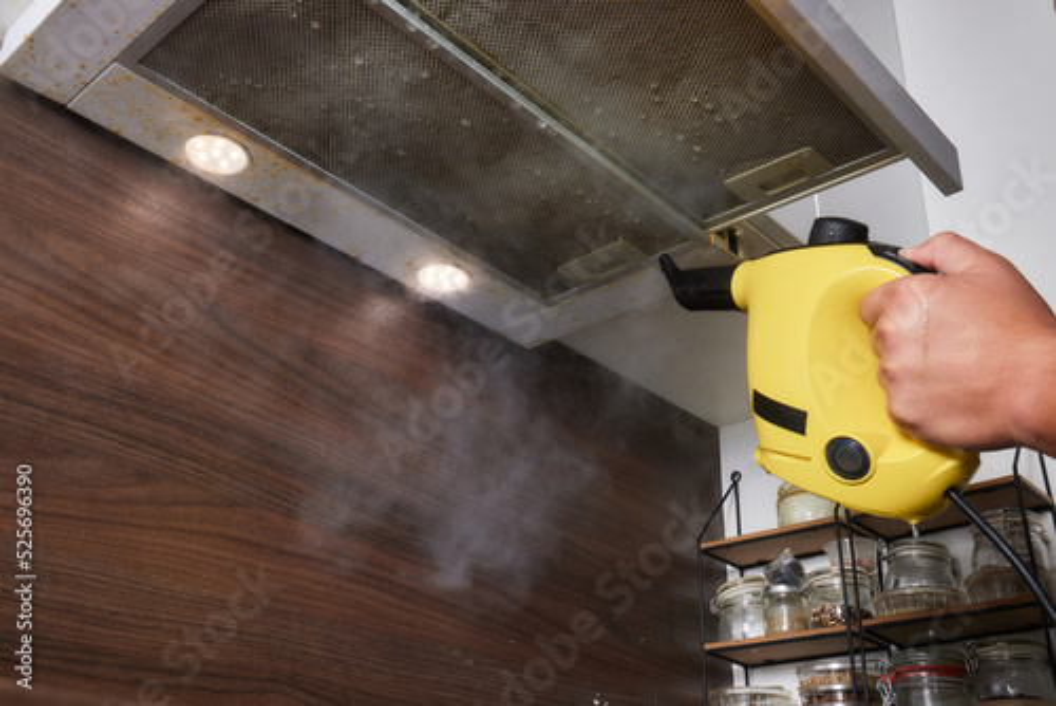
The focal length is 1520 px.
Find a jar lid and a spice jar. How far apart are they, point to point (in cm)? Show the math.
Jar lid: at (839, 666), depth ~ 177.2 cm
Spice jar: at (919, 565), depth ~ 177.1 cm
Gap in the image plane ~ 15.0 cm
Depth gap = 177.2 - 177.1 = 0.1 cm
Distance = sqrt(gap in the image plane**2 + depth gap**2) = sqrt(15.0**2 + 0.1**2) = 15.0 cm
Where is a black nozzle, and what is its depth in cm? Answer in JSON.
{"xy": [700, 286], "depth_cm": 144.3}
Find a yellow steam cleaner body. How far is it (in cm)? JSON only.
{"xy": [826, 375], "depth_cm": 130.3}
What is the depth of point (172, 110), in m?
1.463
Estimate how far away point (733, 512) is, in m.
2.134
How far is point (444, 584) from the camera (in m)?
1.683
